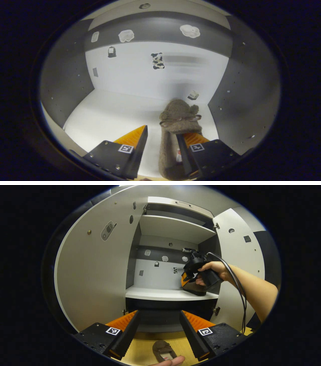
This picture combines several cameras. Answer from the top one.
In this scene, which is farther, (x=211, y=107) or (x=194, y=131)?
(x=211, y=107)

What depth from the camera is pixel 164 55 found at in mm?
182

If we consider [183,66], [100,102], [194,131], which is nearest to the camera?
[194,131]

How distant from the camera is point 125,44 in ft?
0.54

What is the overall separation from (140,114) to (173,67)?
0.572 ft

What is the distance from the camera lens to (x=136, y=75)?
0.23 meters

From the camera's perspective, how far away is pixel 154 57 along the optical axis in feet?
0.62

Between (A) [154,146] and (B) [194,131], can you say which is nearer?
(B) [194,131]

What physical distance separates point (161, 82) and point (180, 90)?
0.07 metres

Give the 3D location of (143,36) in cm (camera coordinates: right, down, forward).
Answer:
(-4.3, -15.9, 15.1)

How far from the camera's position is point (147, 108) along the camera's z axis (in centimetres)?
24.7

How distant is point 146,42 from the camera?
163 mm

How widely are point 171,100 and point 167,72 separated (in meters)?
0.12

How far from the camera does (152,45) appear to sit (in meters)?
0.17

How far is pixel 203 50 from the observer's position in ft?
0.51

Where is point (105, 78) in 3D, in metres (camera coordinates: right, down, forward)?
(-0.211, -0.059, 0.249)

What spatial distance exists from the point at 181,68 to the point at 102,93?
0.32 meters

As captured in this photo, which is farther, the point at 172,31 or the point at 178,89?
the point at 178,89

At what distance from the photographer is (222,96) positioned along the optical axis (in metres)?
0.19

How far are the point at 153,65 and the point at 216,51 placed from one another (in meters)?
0.18

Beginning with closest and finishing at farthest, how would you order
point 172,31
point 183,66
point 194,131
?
point 194,131 → point 172,31 → point 183,66

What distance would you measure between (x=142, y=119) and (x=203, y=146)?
0.592 ft

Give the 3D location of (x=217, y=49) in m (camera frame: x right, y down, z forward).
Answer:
(0.150, -0.128, 0.141)
